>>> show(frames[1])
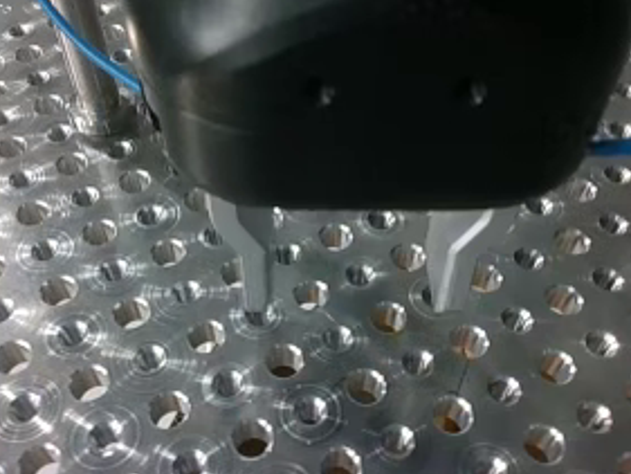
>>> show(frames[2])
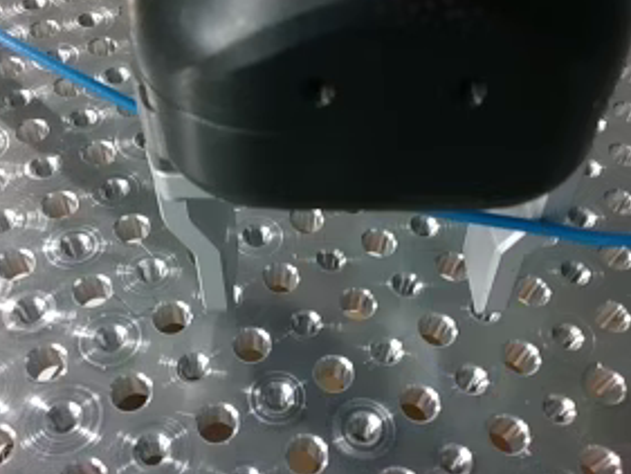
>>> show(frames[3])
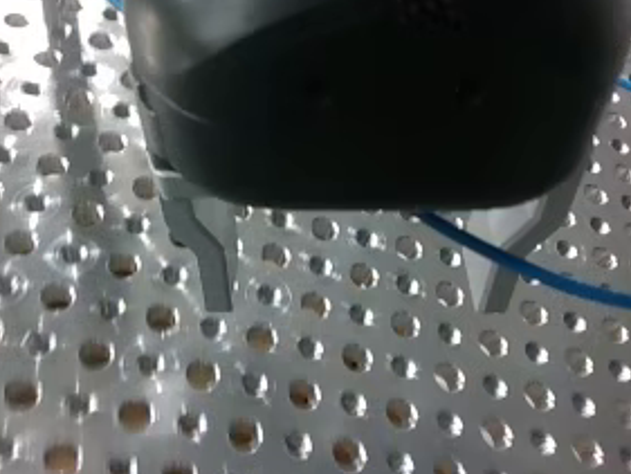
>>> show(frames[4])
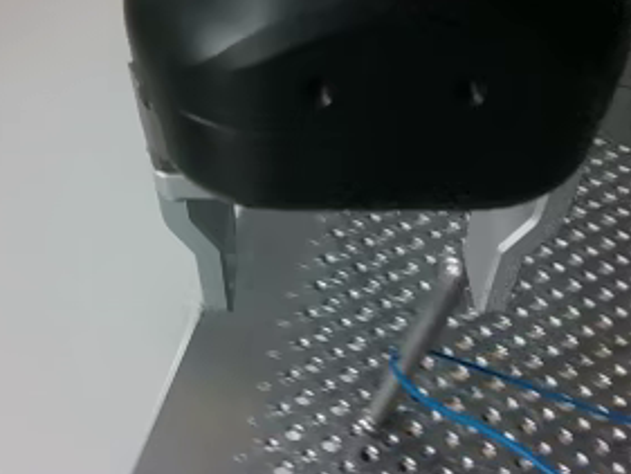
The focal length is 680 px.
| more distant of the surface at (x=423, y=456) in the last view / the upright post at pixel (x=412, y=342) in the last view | surface at (x=423, y=456) in the last view |
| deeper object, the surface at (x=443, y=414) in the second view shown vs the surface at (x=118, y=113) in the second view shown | surface at (x=118, y=113) in the second view shown |
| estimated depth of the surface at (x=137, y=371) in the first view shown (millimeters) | 158 |
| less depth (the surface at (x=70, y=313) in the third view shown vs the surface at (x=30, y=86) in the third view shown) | surface at (x=70, y=313) in the third view shown |
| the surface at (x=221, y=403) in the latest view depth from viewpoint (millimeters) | 359 |
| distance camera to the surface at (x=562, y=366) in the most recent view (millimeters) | 396 |
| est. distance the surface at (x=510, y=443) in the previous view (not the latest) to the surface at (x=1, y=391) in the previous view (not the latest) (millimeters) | 138 |
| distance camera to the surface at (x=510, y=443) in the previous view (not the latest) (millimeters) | 195 |
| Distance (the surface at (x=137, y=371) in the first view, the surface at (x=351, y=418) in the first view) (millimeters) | 51 |
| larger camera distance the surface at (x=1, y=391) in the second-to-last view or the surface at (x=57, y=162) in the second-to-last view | surface at (x=57, y=162) in the second-to-last view |
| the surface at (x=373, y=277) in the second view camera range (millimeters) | 171 |
